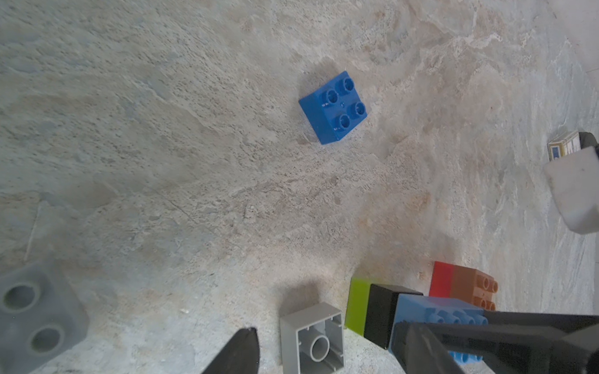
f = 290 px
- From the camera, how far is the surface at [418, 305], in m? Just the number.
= 0.157
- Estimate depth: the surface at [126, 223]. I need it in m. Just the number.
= 0.137
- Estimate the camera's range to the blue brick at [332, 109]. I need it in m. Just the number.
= 0.173
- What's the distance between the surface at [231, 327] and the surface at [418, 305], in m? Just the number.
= 0.101
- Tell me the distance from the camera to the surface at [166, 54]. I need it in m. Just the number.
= 0.144
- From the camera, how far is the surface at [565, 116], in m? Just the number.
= 0.437
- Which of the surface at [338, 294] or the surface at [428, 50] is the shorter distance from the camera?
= surface at [338, 294]
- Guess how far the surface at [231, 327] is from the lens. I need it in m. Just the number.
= 0.159
